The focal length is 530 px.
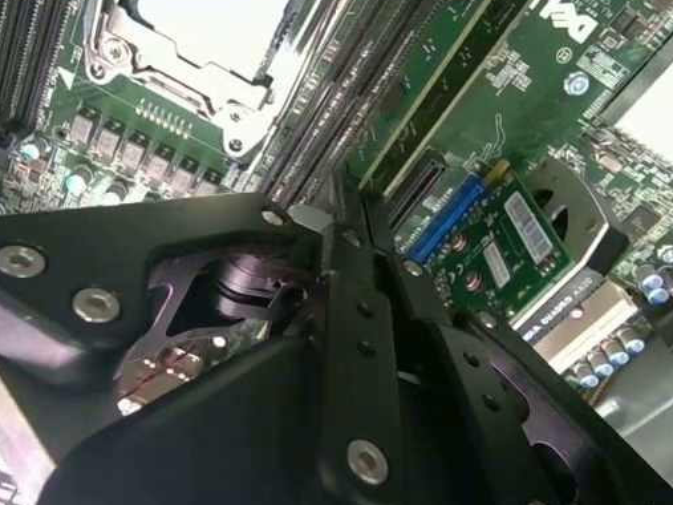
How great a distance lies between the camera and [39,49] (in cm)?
18.0

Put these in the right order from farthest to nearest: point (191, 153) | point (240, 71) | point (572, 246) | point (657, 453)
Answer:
1. point (657, 453)
2. point (191, 153)
3. point (240, 71)
4. point (572, 246)

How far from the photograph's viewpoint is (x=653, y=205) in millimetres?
212

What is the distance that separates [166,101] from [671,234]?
0.679ft

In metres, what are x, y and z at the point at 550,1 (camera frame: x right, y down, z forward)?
(0.069, -0.081, 0.170)

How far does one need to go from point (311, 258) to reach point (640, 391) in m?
0.200

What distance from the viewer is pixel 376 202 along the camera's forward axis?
159 mm

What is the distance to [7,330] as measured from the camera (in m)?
0.066

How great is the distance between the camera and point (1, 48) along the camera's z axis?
178 millimetres

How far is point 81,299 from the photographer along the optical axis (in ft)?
0.234

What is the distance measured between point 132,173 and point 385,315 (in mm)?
149

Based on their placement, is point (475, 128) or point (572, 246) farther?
point (475, 128)

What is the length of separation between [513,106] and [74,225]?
0.158 m

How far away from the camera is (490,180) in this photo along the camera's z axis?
197 millimetres

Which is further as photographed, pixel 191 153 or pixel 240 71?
pixel 191 153

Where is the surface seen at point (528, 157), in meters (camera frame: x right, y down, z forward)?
(0.073, -0.036, 0.201)

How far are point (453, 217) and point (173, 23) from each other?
122mm

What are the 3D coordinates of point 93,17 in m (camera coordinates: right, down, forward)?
(-0.083, -0.080, 0.172)

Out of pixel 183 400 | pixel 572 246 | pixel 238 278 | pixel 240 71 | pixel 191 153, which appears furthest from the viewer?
pixel 191 153

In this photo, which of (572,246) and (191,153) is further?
(191,153)

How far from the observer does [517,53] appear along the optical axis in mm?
179

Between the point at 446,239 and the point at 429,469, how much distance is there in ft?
0.443

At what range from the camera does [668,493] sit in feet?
0.312
